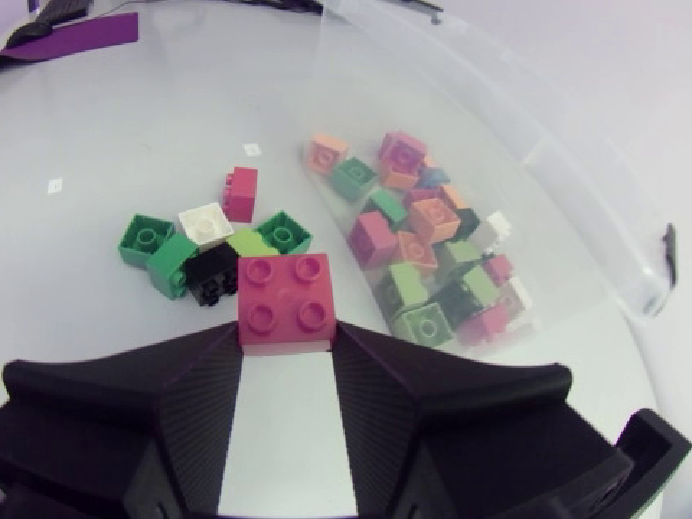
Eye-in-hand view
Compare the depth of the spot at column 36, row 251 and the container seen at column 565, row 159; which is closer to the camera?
the container seen at column 565, row 159

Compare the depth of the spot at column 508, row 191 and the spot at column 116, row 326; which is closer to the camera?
the spot at column 508, row 191

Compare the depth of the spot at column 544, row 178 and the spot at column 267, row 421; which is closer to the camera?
the spot at column 544, row 178

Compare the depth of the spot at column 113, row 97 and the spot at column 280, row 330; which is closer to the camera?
the spot at column 280, row 330

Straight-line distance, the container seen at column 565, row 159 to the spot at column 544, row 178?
1.1 centimeters

